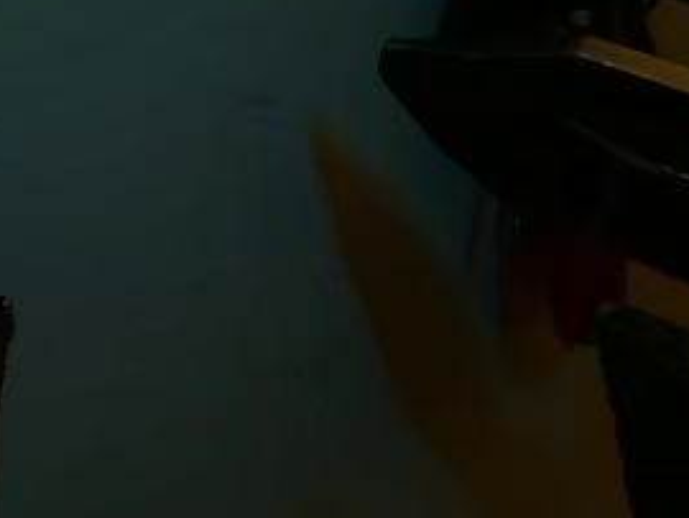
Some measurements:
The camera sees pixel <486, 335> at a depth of 23 centimeters.
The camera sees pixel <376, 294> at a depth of 21 centimeters.
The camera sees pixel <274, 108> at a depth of 19 centimeters.
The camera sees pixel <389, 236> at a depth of 21 centimeters.
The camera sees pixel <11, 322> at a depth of 11 centimeters.
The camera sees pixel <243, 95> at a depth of 18 centimeters.
